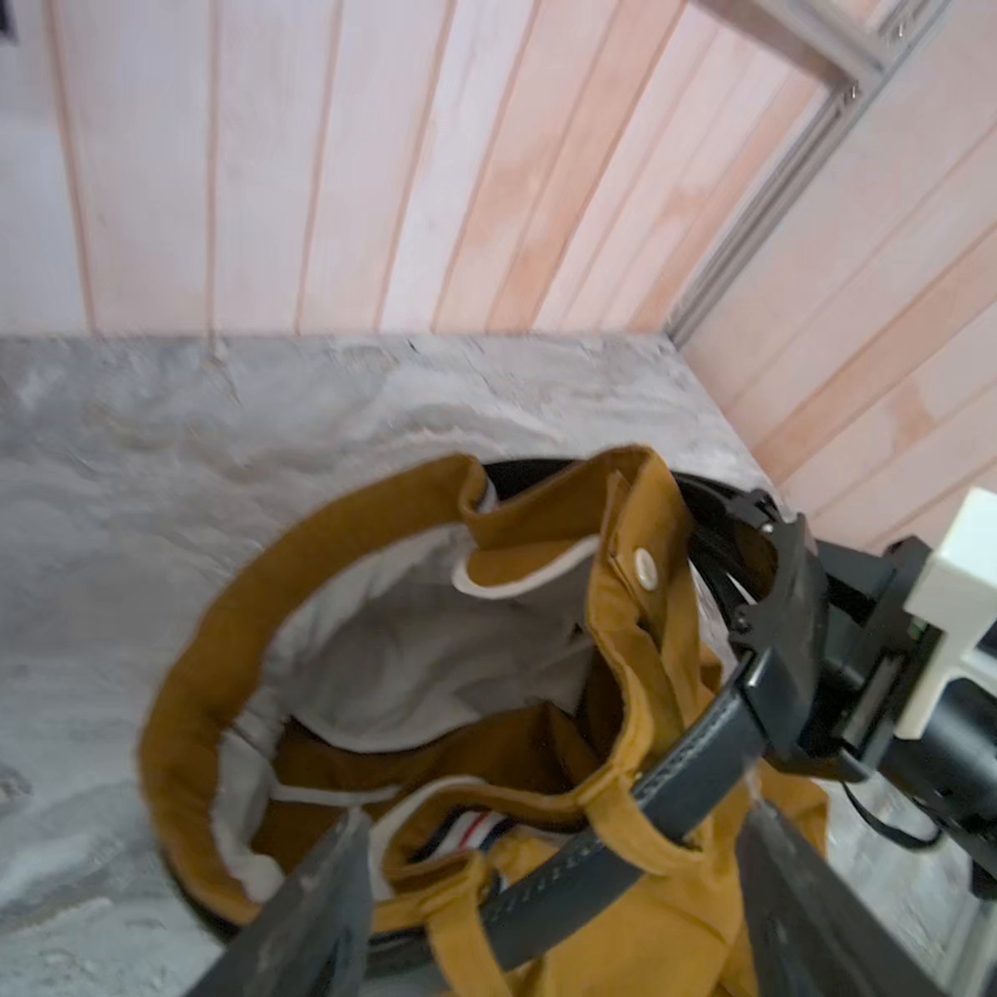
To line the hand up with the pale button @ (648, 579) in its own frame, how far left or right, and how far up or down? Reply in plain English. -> It's 3.3 centimeters right and 2.5 centimeters down in the gripper's frame.
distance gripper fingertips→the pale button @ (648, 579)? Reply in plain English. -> Around 11.6 centimeters to the pale button @ (648, 579).
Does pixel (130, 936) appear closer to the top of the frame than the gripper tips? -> No.
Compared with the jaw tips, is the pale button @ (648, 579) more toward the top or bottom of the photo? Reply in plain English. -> The pale button @ (648, 579) is closer to the top edge than the jaw tips.
